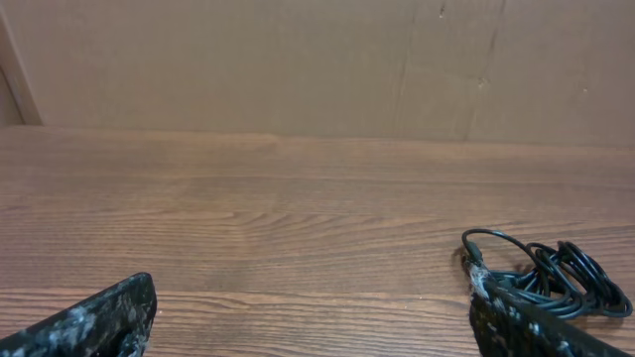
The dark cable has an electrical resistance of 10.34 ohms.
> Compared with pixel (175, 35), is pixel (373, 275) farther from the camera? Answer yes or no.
No
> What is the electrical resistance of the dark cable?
10.34 ohms
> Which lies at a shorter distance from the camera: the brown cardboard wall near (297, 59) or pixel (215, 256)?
pixel (215, 256)
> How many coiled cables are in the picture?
There is one coiled cable.
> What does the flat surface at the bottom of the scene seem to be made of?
Wood, or a wood-grain laminate
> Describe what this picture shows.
A bundled dark cable lies at the right of a brown wood-grain surface with a plain tan panel behind it, and the dark, speckled tips of a gripper show at the lower corners.
